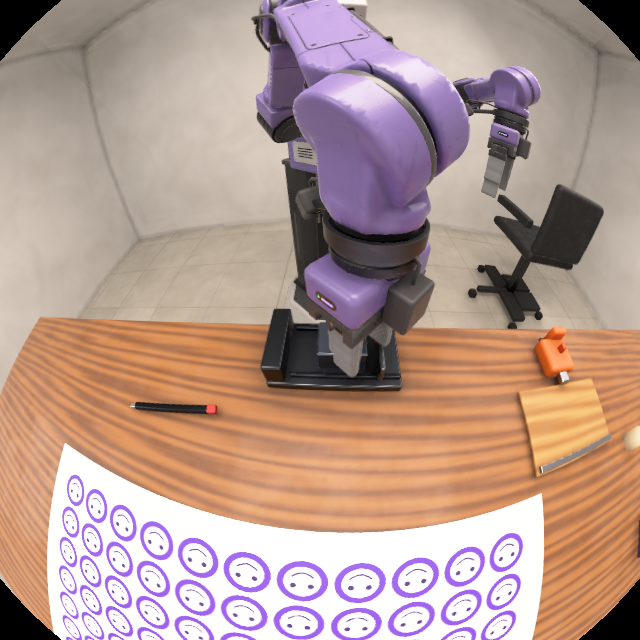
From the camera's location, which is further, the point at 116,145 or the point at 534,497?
the point at 116,145

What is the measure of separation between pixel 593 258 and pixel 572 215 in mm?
1498

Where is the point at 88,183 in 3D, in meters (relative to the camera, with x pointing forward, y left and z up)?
(1.320, 2.149, 1.267)

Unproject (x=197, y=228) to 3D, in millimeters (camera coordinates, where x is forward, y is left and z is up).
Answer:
(2182, 1239, 926)

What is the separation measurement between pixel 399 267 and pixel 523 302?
1723 mm

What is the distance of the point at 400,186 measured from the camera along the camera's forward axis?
9.0cm

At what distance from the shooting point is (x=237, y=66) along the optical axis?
1.044 m

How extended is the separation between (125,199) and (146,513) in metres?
2.914

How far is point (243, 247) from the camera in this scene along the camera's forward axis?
1879mm

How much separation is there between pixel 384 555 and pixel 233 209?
241.0 centimetres

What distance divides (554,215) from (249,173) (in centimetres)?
211.0

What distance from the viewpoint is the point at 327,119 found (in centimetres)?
8.2

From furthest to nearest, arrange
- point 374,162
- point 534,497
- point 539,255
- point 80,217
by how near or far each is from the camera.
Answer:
1. point 80,217
2. point 539,255
3. point 534,497
4. point 374,162

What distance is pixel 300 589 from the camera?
0.143 m

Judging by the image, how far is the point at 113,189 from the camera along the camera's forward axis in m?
1.665

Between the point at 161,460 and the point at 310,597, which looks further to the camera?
the point at 161,460

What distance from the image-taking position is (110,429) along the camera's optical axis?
0.253m

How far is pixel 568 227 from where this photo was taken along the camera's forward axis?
70.2 centimetres

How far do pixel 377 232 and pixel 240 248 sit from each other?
1.948 metres

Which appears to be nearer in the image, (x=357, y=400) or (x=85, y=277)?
(x=357, y=400)

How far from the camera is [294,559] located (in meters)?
0.168

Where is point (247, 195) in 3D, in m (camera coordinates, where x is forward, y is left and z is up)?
(1.926, 0.637, 1.094)

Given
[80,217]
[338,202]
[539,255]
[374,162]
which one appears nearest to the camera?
[374,162]
